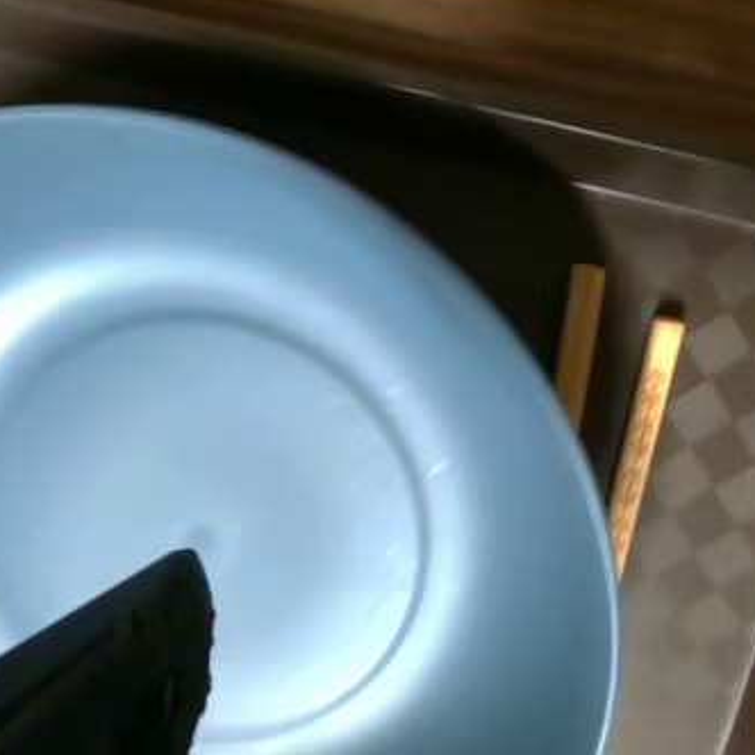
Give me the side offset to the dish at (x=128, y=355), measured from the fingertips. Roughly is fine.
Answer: 0.09 meters to the left
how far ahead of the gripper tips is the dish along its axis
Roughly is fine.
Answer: 0.09 meters
